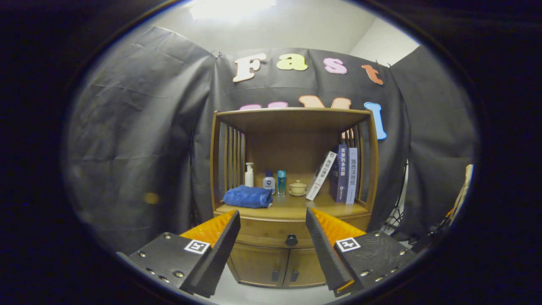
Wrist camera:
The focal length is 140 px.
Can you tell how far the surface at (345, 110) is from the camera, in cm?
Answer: 39.5 centimeters
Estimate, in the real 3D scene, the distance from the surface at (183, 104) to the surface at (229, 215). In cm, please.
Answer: 86.7 centimeters
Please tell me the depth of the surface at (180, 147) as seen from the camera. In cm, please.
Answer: 69.2 centimeters
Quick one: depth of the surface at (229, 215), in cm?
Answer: 12.6 centimeters
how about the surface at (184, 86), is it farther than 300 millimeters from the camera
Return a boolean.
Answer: true
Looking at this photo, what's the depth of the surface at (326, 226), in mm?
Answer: 101 millimeters
